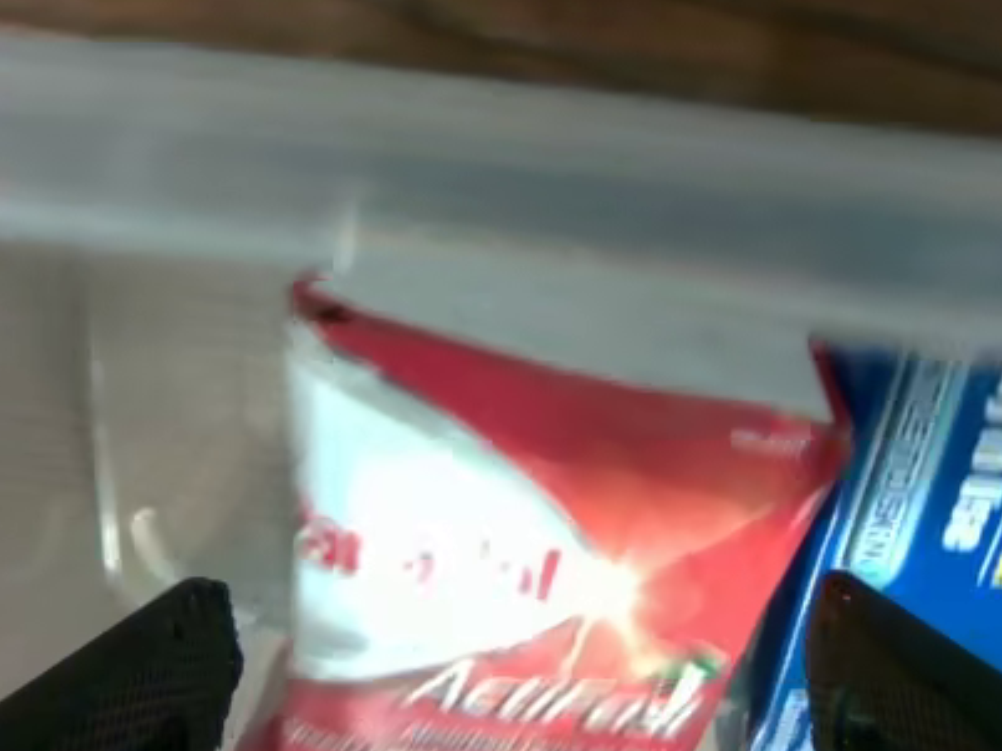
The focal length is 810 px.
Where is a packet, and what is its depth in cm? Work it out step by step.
Pixel: (555, 516)
Edges: (301, 529), (743, 648)
Size in pixels = √((743 - 301)² + (648 - 529)²) = 458 px
True size ≈ 5.9 cm
Distance from the camera = focal length × true size / size in pixels = 810 × 5.9 / 458 = 10.4 cm
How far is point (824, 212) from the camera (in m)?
0.12
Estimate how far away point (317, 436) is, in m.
0.10
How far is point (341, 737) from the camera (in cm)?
11.0
